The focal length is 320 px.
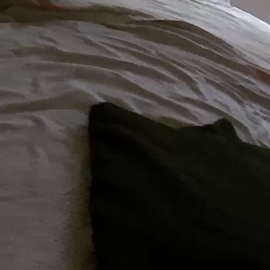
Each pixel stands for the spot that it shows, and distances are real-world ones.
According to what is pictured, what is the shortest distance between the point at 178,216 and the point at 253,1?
113.21 inches

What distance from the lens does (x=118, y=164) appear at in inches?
10.61

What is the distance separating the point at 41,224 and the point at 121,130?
122mm

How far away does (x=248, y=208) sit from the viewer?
26.5cm

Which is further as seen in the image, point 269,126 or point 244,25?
point 244,25

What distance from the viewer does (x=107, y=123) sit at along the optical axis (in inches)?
11.88

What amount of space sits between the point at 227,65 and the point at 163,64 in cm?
17.6

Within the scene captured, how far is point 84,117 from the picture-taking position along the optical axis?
327 mm

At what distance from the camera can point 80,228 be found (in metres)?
0.216

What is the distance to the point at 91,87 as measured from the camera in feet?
1.246

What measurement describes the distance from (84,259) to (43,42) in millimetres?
351

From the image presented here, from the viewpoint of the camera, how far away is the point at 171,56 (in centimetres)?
54.5

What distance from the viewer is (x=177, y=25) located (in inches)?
25.40

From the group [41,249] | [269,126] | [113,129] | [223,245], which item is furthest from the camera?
[269,126]

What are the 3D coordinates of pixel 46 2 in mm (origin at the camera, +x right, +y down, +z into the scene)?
(-145, -242, 516)

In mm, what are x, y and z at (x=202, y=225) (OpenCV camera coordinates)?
(51, 65, 227)

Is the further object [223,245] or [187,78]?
[187,78]

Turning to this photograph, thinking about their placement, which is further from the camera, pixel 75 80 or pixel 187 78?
pixel 187 78

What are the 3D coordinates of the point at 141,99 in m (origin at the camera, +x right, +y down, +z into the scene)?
(0.009, -0.044, 0.395)

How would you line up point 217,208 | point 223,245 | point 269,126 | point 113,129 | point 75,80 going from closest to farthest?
point 223,245
point 217,208
point 113,129
point 75,80
point 269,126

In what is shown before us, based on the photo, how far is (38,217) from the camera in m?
0.212

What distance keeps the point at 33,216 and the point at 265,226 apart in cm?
19.3

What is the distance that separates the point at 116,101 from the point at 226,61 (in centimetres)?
33.8
